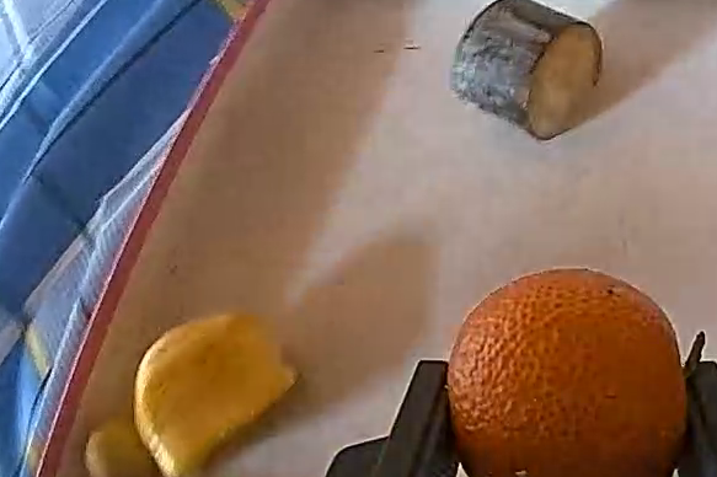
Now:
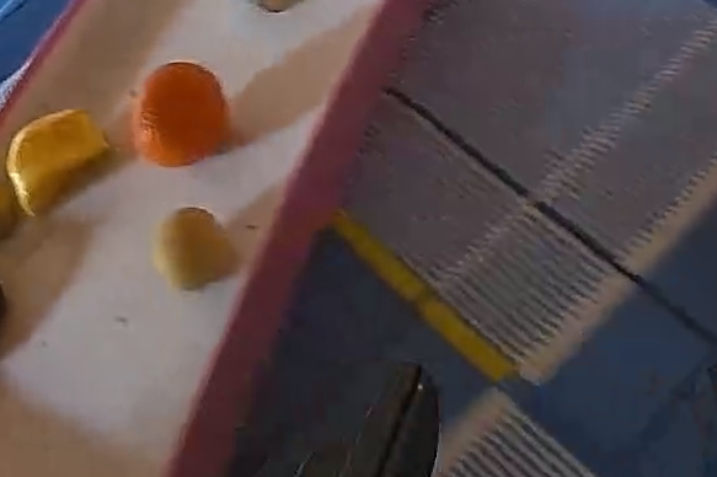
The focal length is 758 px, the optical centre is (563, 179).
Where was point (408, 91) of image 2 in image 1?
out of view
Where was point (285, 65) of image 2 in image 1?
[587, 237]
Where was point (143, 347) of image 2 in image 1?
out of view
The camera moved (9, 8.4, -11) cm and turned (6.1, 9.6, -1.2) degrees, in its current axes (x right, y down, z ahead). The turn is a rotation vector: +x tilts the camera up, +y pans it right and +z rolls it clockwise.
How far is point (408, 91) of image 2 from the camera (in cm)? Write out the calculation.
Same point in image 1: out of view, so can't triangulate
Depth ≈ 27.8 cm
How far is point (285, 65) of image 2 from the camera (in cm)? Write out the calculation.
Same point in image 1: (587, 237)
Lens distortion: too large to triangulate
Depth ≈ 29.5 cm
